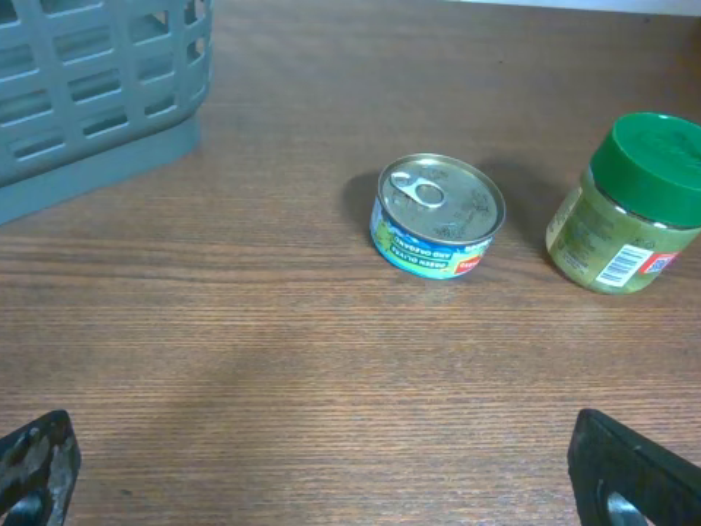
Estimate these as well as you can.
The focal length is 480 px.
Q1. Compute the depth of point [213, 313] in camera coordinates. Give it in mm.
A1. 247 mm

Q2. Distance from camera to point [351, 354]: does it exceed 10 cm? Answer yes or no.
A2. yes

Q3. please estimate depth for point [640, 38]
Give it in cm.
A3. 54.8 cm

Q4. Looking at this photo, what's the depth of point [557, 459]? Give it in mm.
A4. 92 mm

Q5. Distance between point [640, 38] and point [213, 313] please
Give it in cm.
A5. 57.5 cm

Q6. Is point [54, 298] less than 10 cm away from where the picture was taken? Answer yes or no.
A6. no

